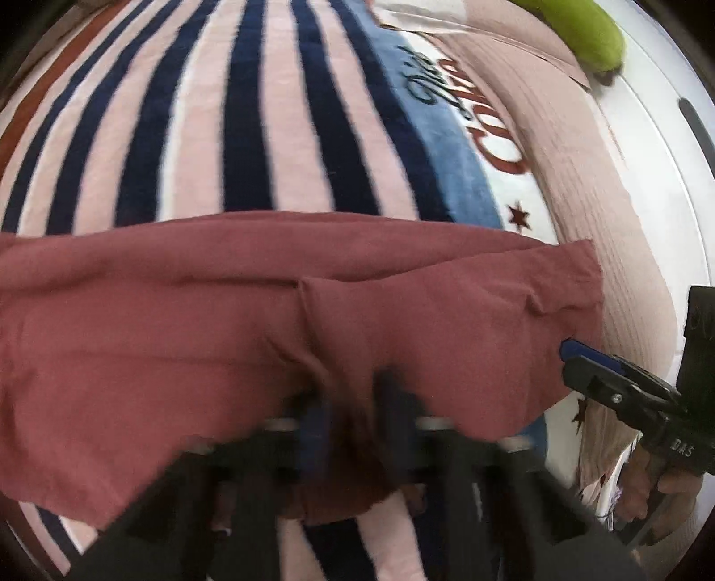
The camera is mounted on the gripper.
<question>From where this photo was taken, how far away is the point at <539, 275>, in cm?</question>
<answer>17.9</answer>
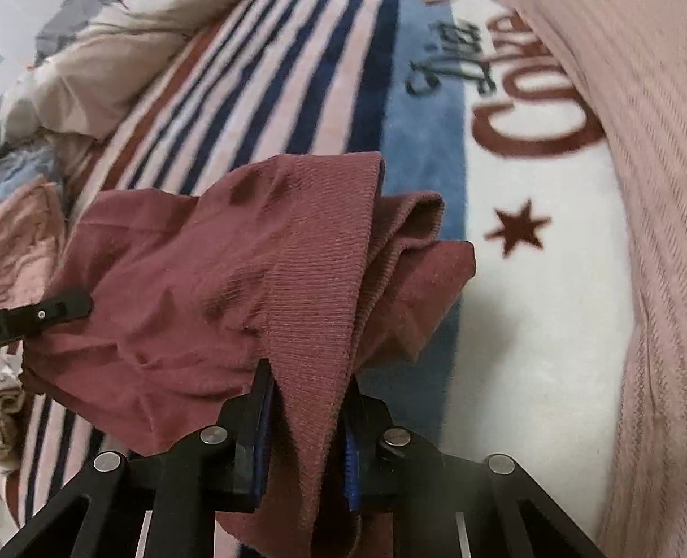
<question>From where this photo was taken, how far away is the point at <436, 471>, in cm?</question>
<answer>6.6</answer>
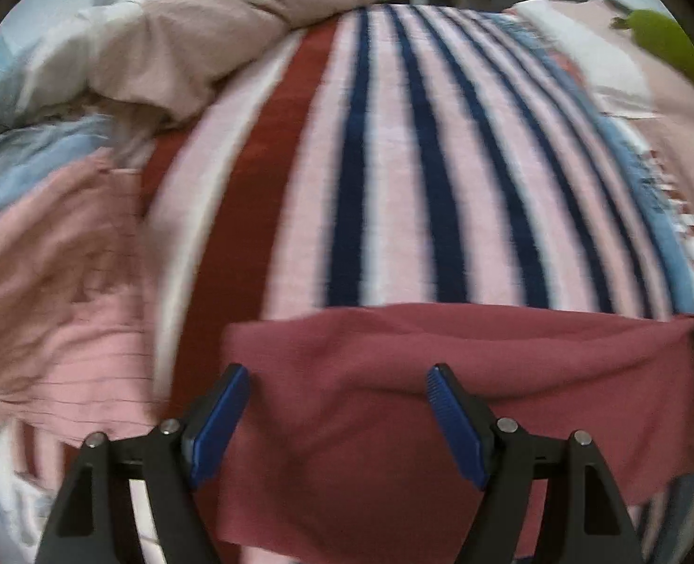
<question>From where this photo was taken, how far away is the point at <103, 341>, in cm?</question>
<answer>14.2</answer>
